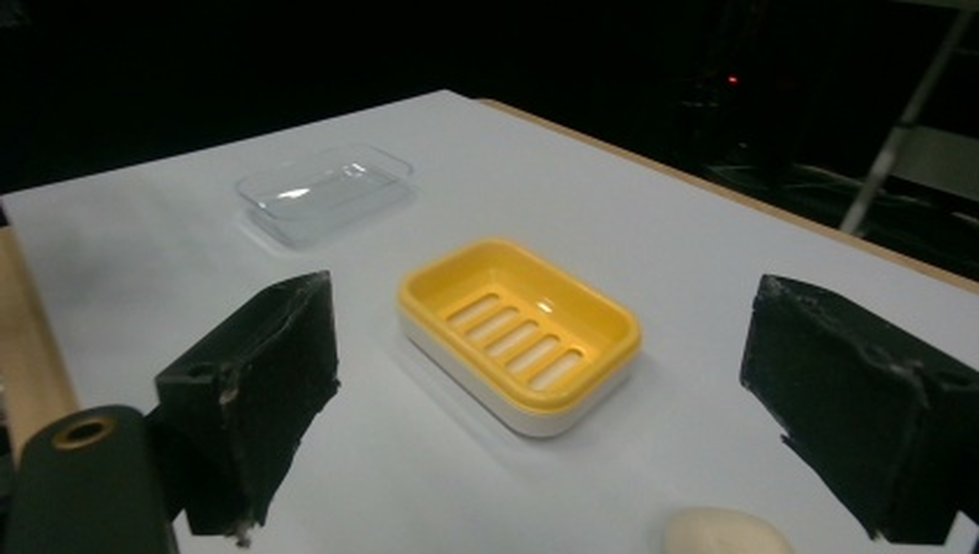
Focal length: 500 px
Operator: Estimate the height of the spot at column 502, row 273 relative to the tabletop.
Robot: 21 mm
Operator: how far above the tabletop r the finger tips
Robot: 151 mm
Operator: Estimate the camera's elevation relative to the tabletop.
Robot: 223 mm
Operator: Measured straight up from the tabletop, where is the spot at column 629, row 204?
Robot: 0 mm
